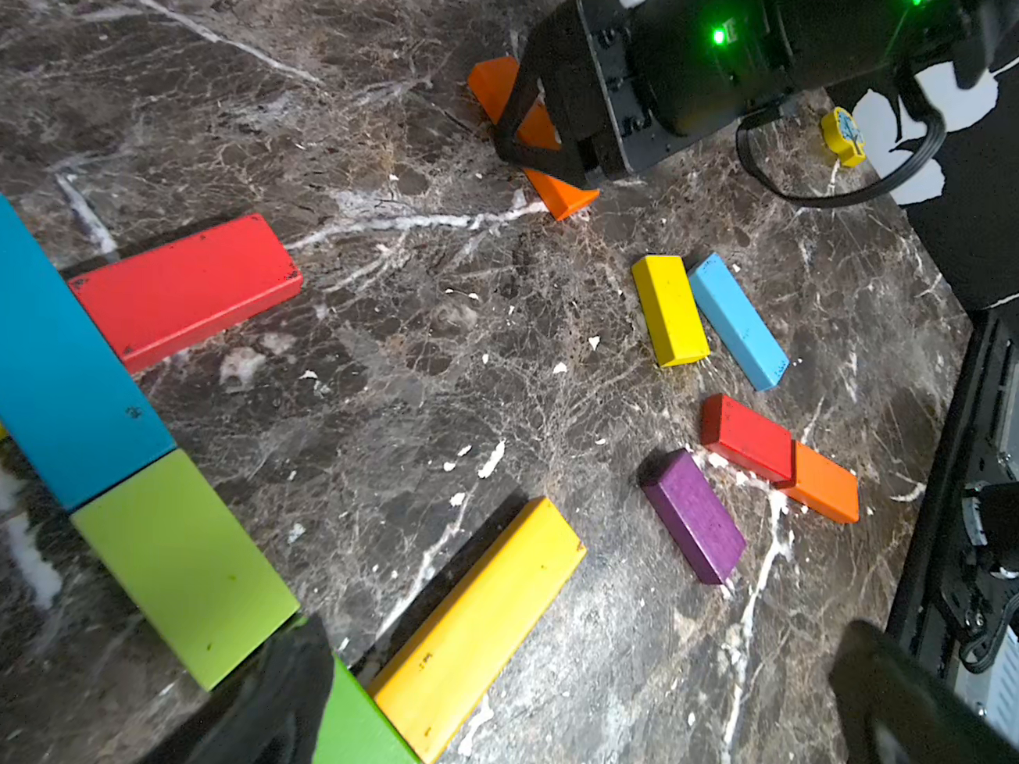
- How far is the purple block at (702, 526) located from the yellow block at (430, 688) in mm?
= 146
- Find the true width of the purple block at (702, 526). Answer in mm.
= 32
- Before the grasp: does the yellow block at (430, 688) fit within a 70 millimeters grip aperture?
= Yes.
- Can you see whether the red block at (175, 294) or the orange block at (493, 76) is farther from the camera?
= orange block
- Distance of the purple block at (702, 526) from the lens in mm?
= 266
